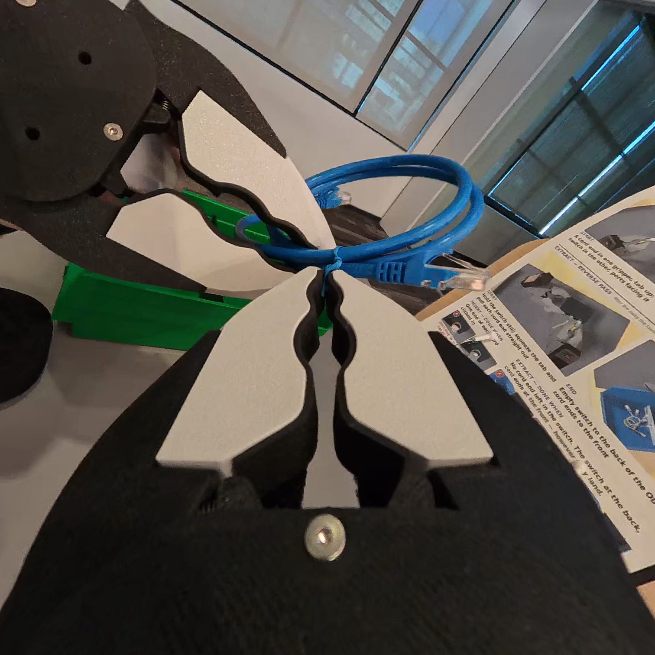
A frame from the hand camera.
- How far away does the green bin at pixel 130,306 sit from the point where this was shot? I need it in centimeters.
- It's about 34.6 cm away.
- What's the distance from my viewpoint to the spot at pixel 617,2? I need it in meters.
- 2.279 m, roughly.
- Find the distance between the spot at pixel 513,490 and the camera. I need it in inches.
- 2.5 in from the camera.
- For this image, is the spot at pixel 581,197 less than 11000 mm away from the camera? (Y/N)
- Y.
